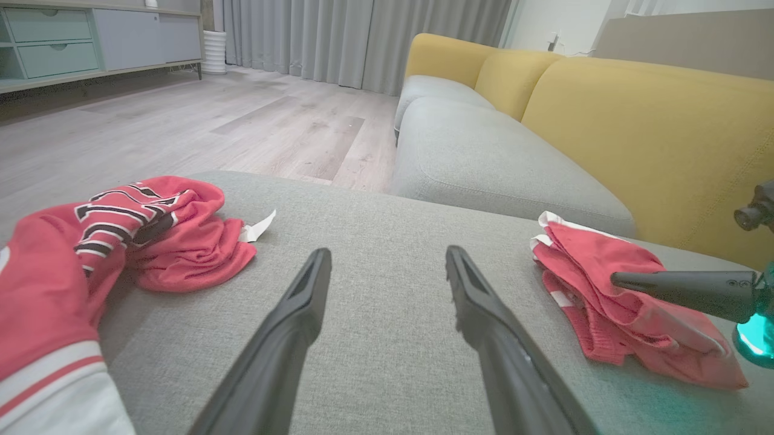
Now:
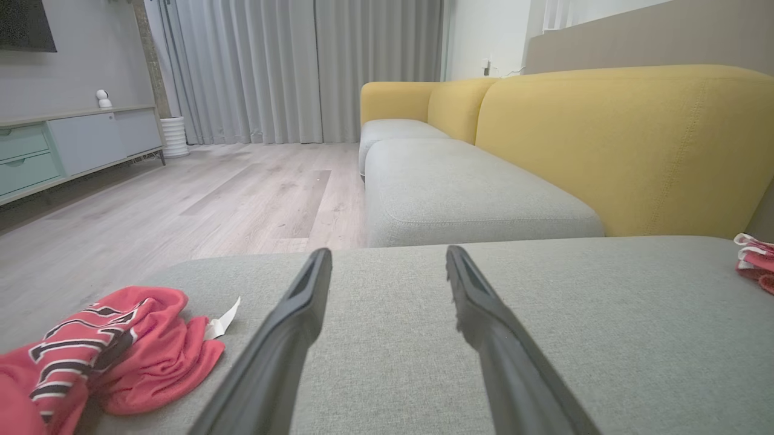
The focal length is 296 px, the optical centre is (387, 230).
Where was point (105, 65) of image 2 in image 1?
out of view
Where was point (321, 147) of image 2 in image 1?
[359, 94]
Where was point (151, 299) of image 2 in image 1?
[192, 191]
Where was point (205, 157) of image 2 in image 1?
[241, 80]
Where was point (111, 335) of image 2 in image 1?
[154, 212]
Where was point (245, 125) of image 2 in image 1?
[286, 54]
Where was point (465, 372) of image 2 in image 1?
hidden
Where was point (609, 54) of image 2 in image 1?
[692, 54]
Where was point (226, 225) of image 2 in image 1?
[253, 151]
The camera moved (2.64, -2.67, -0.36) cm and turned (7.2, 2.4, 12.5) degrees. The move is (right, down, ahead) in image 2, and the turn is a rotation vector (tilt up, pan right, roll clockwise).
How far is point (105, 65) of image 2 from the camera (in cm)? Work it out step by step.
Match in image 1: out of view, so can't triangulate
Depth ≈ 232.3 cm
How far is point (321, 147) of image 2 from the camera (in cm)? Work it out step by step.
Match in image 1: (359, 94)
Lens distortion: small
With the camera's turn undone = (359, 94) rotated by (-7.2, -2.4, -12.5) degrees = (324, 146)
Disparity in x = 324 - 321 = 3 px, too small to triangulate
Depth ≈ 340.5 cm
